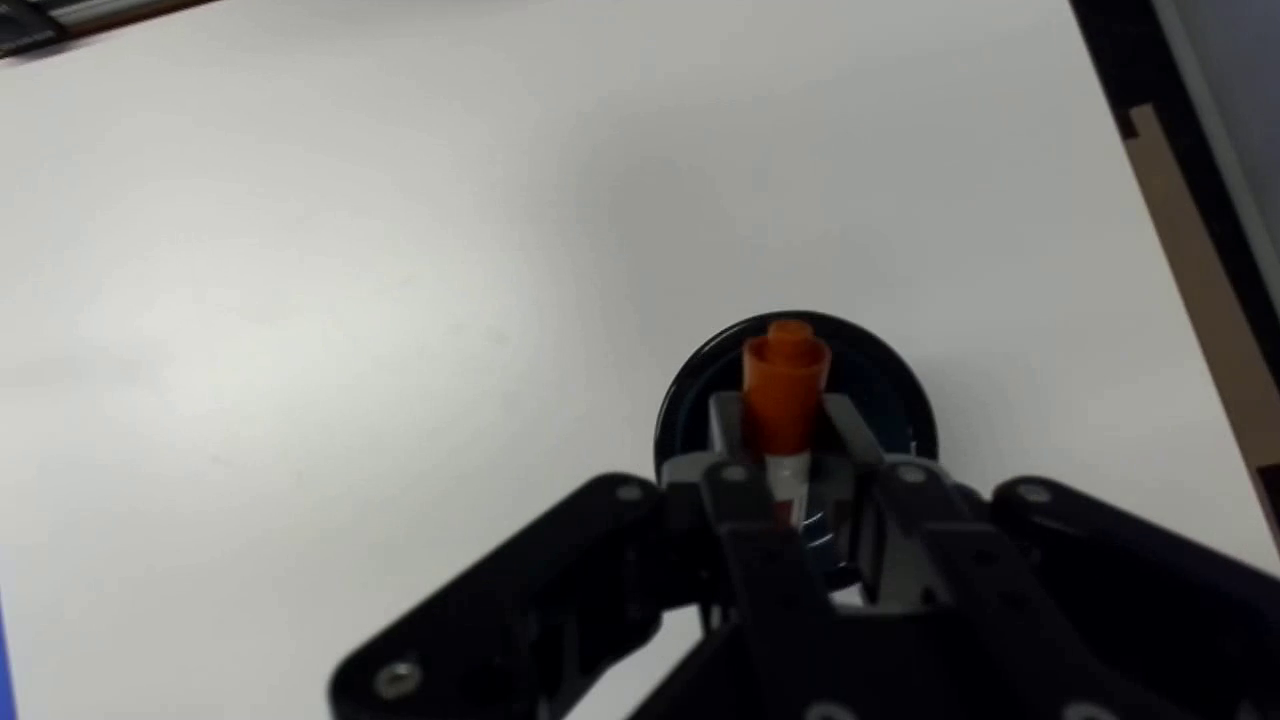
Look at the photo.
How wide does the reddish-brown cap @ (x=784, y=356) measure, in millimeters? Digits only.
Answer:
17
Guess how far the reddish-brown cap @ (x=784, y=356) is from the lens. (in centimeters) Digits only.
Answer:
16.1
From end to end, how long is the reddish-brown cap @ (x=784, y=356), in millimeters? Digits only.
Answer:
30
